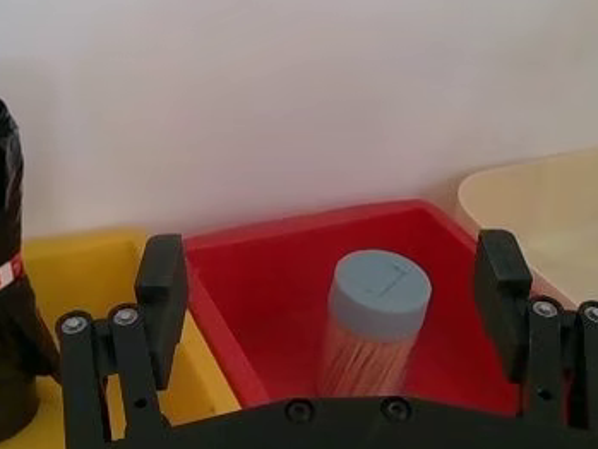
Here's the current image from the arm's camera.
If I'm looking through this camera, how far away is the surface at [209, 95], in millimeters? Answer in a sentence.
The camera is separated from the surface at [209, 95] by 351mm.

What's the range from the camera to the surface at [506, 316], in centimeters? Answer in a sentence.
The camera sees the surface at [506, 316] at a depth of 15.8cm.

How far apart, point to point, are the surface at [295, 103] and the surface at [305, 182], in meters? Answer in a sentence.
The estimated distance from the surface at [305, 182] to the surface at [295, 103] is 0.059m.

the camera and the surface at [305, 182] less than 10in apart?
No

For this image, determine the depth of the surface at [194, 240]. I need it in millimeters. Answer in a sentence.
The z-distance from the camera to the surface at [194, 240] is 397mm.

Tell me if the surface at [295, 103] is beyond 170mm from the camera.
Yes

